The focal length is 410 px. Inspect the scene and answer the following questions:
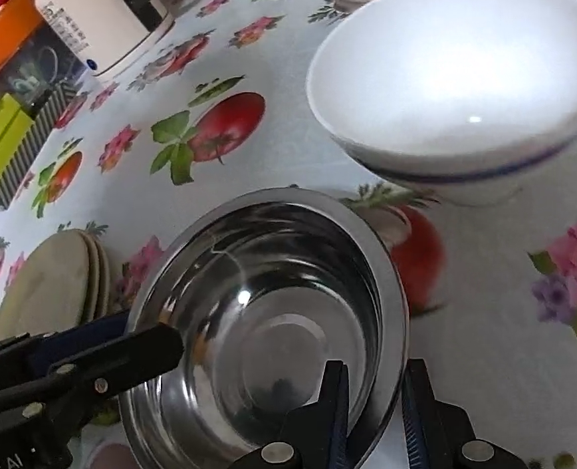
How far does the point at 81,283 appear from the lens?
0.760ft

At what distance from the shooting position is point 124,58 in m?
0.495

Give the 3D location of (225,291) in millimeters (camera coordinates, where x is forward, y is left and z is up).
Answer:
(179, 28, -24)

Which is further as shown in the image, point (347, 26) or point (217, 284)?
point (217, 284)

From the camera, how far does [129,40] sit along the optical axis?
48.2cm

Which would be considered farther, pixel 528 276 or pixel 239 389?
pixel 239 389

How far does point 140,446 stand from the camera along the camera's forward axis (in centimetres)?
14.2

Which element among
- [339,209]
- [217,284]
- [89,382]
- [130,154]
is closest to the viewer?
[89,382]

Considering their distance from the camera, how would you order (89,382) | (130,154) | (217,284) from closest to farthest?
(89,382) → (217,284) → (130,154)

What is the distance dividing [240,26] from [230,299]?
0.321 metres

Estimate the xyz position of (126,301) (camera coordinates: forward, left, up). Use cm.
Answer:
(24.7, 10.5, -4.0)

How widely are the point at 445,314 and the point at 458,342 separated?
1.3 centimetres

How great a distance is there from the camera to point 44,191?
0.429 m

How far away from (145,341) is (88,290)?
0.375 ft

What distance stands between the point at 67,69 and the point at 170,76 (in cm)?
39.9

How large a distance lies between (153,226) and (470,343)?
0.212 meters

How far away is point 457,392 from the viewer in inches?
5.17

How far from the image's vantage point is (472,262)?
0.502 ft

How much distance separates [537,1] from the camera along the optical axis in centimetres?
12.2

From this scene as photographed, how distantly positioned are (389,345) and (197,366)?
92mm

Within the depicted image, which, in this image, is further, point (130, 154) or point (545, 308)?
point (130, 154)

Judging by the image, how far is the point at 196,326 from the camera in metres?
0.176

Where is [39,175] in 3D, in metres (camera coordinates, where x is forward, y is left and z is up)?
(0.470, 0.336, 0.082)
